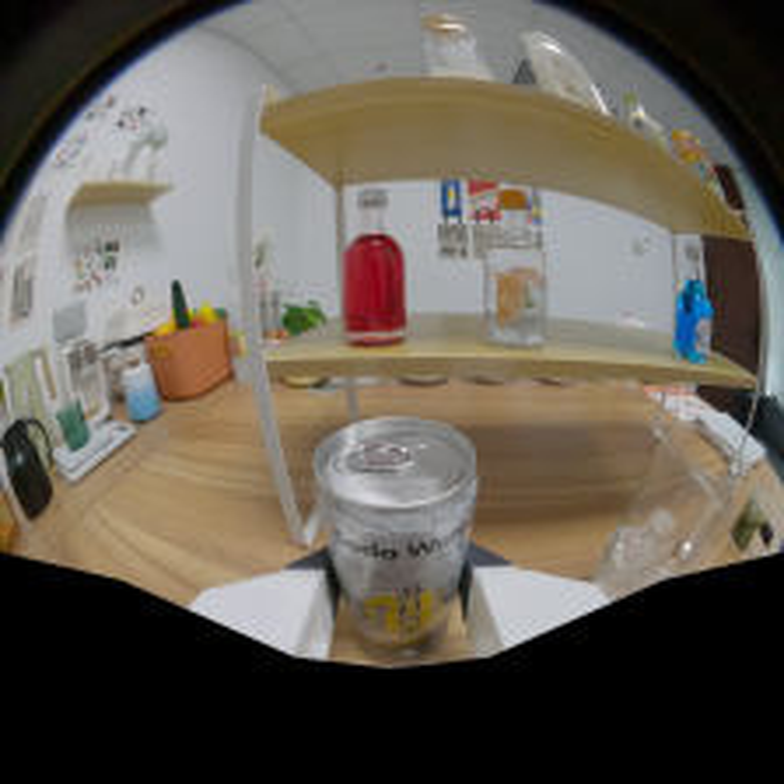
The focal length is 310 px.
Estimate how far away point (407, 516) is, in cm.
7.9
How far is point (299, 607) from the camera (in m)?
0.074
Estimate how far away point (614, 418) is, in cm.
40.5
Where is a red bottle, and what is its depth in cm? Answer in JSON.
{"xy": [372, 264], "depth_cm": 16.2}
